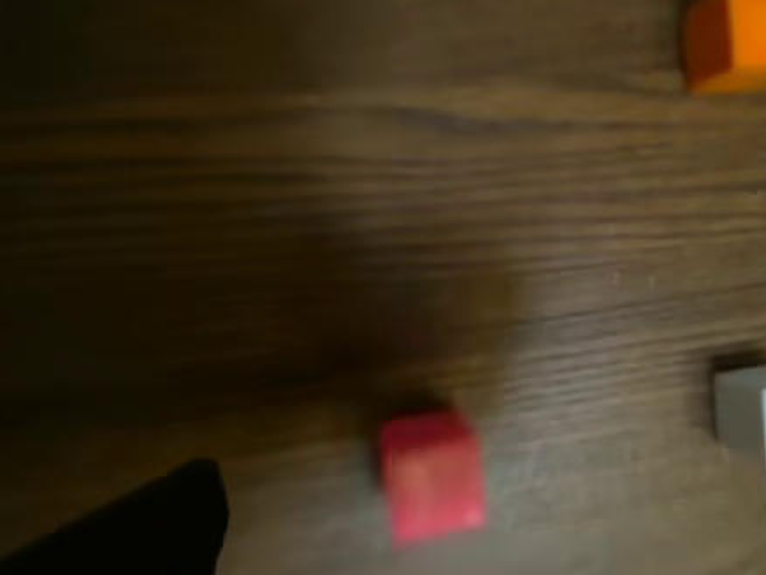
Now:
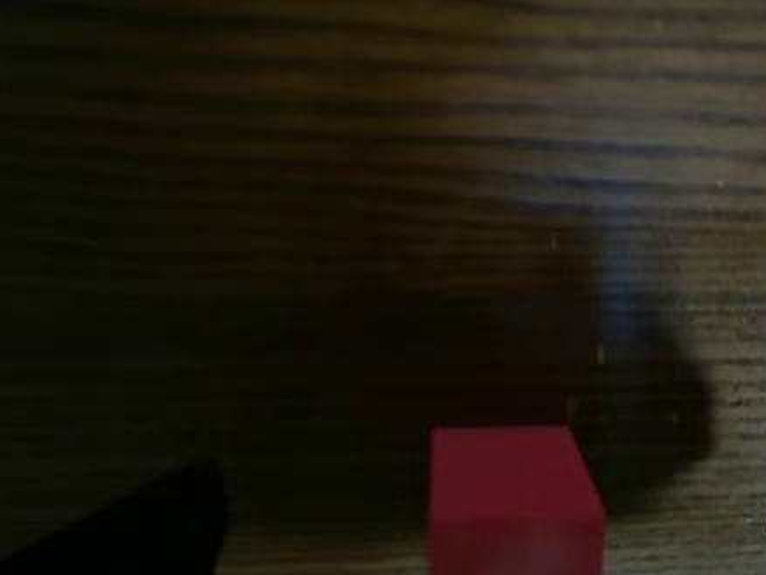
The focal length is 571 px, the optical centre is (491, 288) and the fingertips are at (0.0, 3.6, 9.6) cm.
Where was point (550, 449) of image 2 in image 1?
[446, 421]
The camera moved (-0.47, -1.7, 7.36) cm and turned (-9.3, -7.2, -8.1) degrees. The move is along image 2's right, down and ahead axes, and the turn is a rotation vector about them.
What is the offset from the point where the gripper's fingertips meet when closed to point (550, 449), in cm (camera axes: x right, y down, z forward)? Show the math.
In image 1: (446, 421)
Lens distortion: small
Without the rotation = (446, 421) rotated by (9.3, 7.2, 8.1) degrees = (507, 324)
Parallax in y = 324 − 449 = -125 px
Pixels from centre = 324 − 288 = 36 px
Depth = (focal length × move down − pixels from centre × move ahead) / parallax = (571 × (-1.7) − 36 × 7.36) / (-125) = (-970.7 − 264.96) / (-125) = -1235.66 / (-125) = 9.9 cm
Right of the camera = (x − centre x) × depth / focal length = (550 − 491) × 9.9 / 571 = 1.0 cm
Down from the camera = (y − centre y) × depth / focal length = (449 − 288) × 9.9 / 571 = 2.8 cm
From the fingertips = (right, down, depth) − fingertips = (1.0, 2.8, 9.9) − (0.0, 3.6, 9.6) = (1.0, -0.8, 0.3) cm
If I closed now, would that point be between the fingertips? maybe
